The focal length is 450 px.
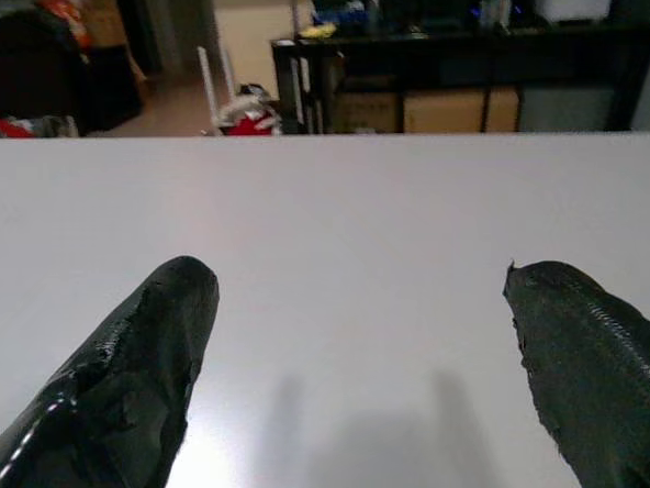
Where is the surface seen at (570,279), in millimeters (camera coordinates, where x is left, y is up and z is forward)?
(-45, -7, 81)

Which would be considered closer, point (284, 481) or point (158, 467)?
point (158, 467)

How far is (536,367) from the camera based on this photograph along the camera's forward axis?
8.9 centimetres

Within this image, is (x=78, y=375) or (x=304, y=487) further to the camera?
(x=304, y=487)

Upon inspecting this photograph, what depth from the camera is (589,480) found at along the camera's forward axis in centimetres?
7.4

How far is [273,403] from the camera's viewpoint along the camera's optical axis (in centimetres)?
23.1

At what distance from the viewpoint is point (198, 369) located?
94mm

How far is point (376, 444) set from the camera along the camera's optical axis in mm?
207

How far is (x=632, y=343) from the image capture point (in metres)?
0.065

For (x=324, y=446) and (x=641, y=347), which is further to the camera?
(x=324, y=446)

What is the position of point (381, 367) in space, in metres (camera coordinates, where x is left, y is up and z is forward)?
(-0.031, -0.068, 0.246)

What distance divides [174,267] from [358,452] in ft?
0.505

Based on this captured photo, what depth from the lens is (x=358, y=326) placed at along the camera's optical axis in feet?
0.903

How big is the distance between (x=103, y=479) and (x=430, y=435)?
17.6 cm

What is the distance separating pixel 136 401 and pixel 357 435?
0.549 ft

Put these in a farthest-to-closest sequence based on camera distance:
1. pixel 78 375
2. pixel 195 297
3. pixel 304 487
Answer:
pixel 304 487 → pixel 195 297 → pixel 78 375

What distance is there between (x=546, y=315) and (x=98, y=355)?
0.076 metres

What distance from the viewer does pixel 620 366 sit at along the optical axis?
6.5 cm

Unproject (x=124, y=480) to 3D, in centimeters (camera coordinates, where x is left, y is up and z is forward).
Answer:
(2.9, -3.4, 6.5)

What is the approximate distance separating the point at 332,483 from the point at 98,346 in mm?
160

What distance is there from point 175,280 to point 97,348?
0.022 meters

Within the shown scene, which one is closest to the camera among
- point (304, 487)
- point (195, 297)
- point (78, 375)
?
point (78, 375)

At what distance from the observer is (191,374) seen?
0.087 metres
